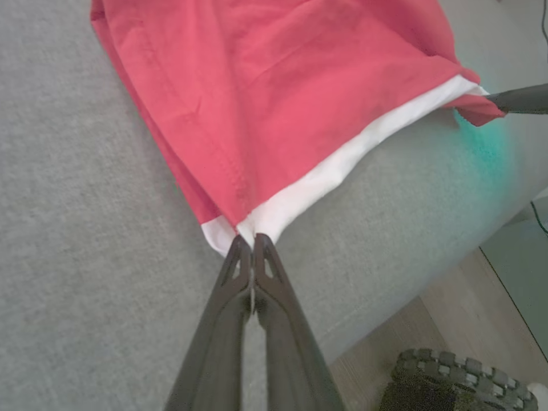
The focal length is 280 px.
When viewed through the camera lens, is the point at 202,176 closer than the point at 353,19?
Yes

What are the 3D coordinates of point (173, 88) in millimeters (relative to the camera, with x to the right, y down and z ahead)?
(-46, -53, 122)

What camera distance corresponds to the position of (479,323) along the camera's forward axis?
0.704 metres

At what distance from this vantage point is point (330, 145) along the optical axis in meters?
0.155

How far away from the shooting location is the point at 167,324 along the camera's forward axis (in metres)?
0.118

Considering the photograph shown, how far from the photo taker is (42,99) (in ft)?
0.359

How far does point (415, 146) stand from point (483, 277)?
0.725 metres

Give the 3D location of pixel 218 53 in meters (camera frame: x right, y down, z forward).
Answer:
(-0.026, -0.073, 0.129)

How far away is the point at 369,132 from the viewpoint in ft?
0.557

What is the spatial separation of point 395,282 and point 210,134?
0.526 feet

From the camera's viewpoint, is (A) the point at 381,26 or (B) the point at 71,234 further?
(A) the point at 381,26

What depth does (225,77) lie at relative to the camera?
127mm

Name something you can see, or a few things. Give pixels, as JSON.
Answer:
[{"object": "knobbly tyre", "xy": [456, 377]}]

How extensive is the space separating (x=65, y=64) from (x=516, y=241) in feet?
3.086

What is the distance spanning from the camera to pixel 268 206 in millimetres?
130

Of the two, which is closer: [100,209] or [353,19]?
[100,209]

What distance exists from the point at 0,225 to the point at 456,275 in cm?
85.0

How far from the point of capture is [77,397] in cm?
10.0
